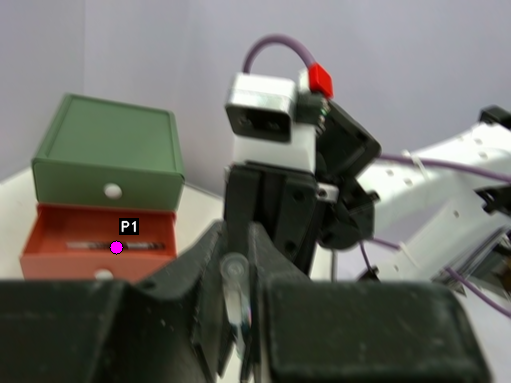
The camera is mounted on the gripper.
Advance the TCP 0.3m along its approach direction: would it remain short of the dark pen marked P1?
no

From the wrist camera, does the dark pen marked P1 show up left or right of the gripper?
left

